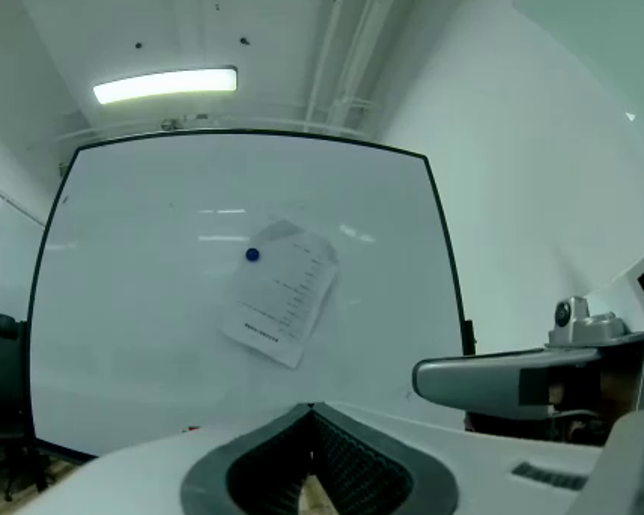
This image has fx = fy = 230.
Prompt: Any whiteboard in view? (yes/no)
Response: yes

